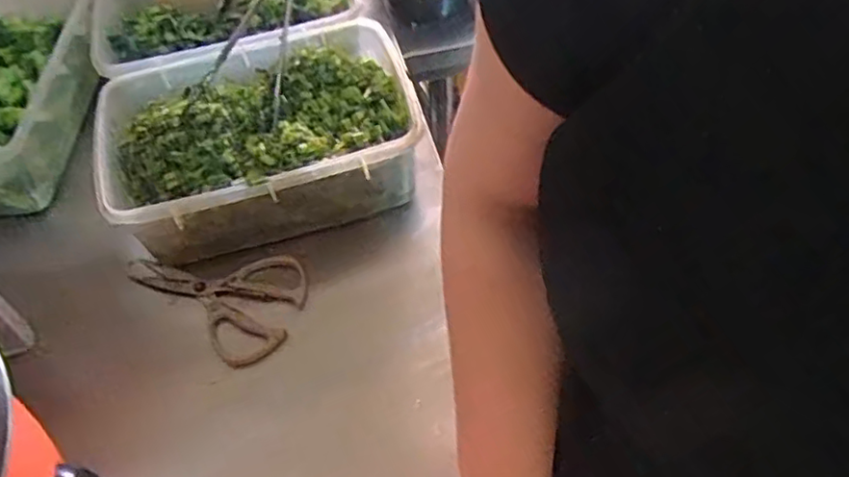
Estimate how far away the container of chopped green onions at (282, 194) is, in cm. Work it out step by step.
Edges: (93, 186), (419, 103)
Actual size parallel to the image plane ≈ 35.8 cm
Size in pixels = √((419 - 93)² + (186 - 103)²) = 336 px
Focal length ≈ 660 px
Distance = focal length × actual size / size in pixels = 660 × 35.8 / 336 = 70.3 cm
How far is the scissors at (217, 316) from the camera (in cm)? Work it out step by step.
Edges: (129, 277), (306, 273)
Actual size parallel to the image plane ≈ 17.7 cm
Size in pixels = √((306 - 129)² + (277 - 273)²) = 177 px
Distance = focal length × actual size / size in pixels = 660 × 17.7 / 177 = 66.0 cm
